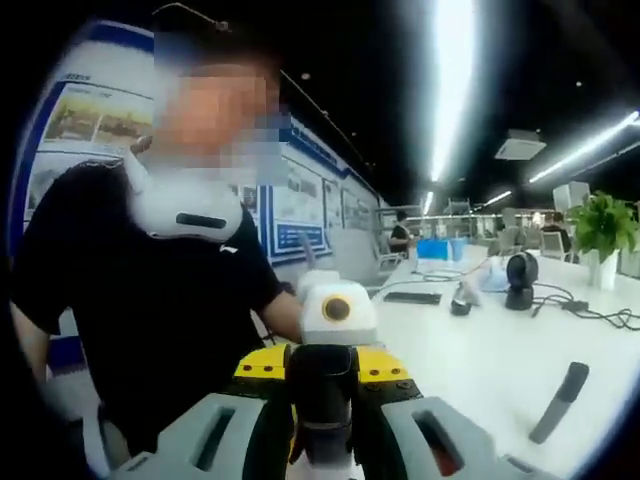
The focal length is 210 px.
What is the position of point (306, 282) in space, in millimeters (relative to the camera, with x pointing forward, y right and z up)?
(222, -25, -39)

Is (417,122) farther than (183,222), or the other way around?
(417,122)

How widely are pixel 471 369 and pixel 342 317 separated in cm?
21.5

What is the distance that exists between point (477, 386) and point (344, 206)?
135.98 inches

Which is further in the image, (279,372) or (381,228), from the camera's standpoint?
(381,228)

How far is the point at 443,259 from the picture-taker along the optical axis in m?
1.255

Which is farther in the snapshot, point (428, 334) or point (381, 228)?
point (381, 228)

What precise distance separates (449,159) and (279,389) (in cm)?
454.2

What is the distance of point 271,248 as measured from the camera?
1.841 metres

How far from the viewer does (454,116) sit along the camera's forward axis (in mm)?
2049

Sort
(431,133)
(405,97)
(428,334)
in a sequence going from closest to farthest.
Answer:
(428,334) → (405,97) → (431,133)

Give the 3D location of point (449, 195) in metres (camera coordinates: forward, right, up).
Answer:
(4.670, 3.031, 1.283)

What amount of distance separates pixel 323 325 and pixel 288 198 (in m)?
2.051

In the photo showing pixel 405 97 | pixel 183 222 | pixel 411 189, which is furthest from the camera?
pixel 411 189

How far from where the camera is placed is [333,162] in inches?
125.47

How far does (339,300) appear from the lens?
0.191 meters

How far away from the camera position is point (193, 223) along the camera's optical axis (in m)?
0.257

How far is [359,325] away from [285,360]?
0.121 meters

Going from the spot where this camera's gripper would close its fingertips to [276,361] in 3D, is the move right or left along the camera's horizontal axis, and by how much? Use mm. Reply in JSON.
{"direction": "left", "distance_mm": 35}

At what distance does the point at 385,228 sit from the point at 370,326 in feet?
17.209

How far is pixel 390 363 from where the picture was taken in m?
0.082

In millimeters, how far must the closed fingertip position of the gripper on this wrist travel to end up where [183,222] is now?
259

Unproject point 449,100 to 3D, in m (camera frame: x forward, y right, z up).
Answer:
(1.784, 1.427, 1.744)

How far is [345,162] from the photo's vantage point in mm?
3645

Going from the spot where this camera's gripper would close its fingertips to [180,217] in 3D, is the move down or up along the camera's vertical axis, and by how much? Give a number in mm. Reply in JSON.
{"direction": "up", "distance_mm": 94}

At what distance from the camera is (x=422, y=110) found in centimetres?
222.4

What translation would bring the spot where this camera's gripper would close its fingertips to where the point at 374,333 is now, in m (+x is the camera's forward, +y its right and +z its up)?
(0.067, 0.033, -0.032)
